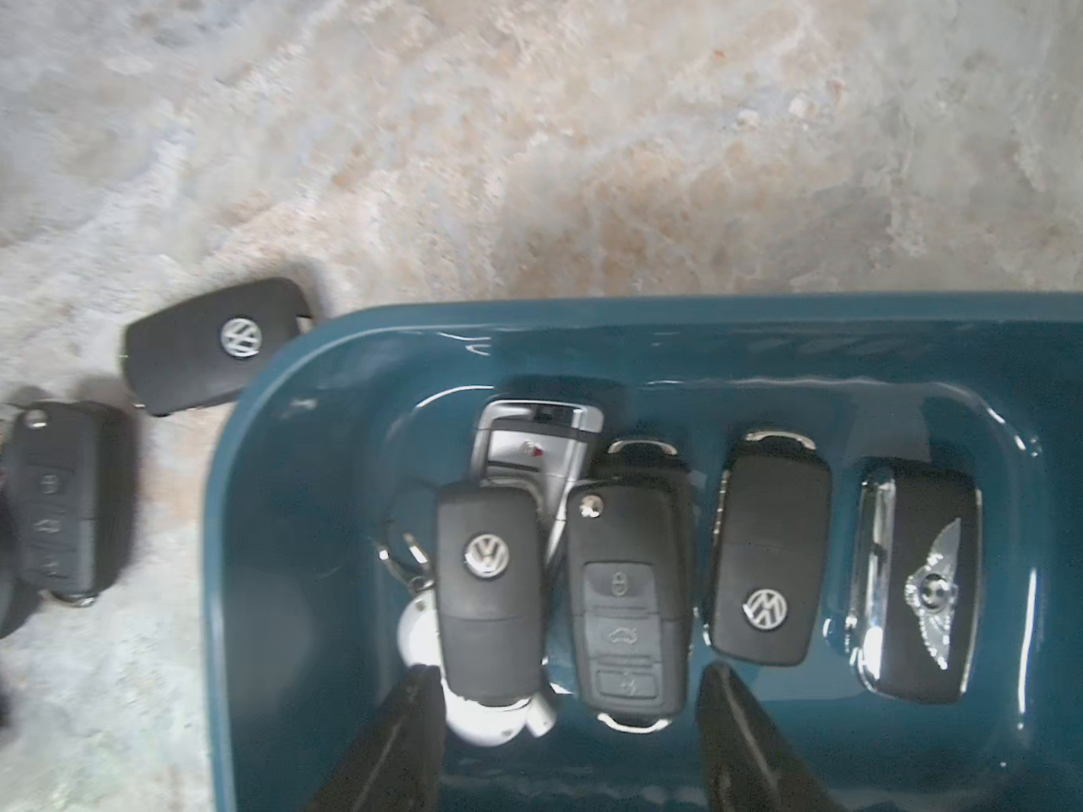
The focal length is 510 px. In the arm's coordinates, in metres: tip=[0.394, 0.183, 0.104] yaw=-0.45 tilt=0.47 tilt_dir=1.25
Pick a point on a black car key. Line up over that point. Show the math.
Black car key: pixel (772, 520)
Where the gripper would land: (584, 572)
Offset right in the image ~ 0.057 m
Offset up in the image ~ 0.012 m
Image right, in the arm's axes = (cos(yaw), sin(yaw)) = (cos(-0.45), sin(-0.45)) = (0.900, -0.435)
Image up, in the arm's axes = (-sin(yaw), cos(yaw)) = (0.435, 0.900)
Move = offset right * image right + offset up * image up = 0.057 * (0.900, -0.435) + 0.012 * (0.435, 0.900) = (0.057, -0.014) m
New position = tip + move = (0.394, 0.183) + (0.057, -0.014) = (0.451, 0.169) m
Distance to move = sqrt(0.057**2 + (-0.014)**2) = 0.059 m
Lined up to begin with (within 0.02 m)? 0.059 >= 0.02, so no
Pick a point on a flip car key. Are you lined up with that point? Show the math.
Flip car key: pixel (915, 589)
Where the gripper would land: (584, 572)
Offset right in the image ~ 0.099 m
Offset up in the image ~ -0.005 m
Image right, in the arm's axes = (cos(yaw), sin(yaw)) = (cos(-0.45), sin(-0.45)) = (0.900, -0.435)
Image up, in the arm's axes = (-sin(yaw), cos(yaw)) = (0.435, 0.900)
Move = offset right * image right + offset up * image up = 0.099 * (0.900, -0.435) + (-0.005) * (0.435, 0.900) = (0.087, -0.048) m
New position = tip + move = (0.394, 0.183) + (0.087, -0.048) = (0.481, 0.135) m
Distance to move = sqrt(0.087**2 + (-0.048)**2) = 0.099 m
Lined up (within 0.02 m)? 0.099 >= 0.02, so no
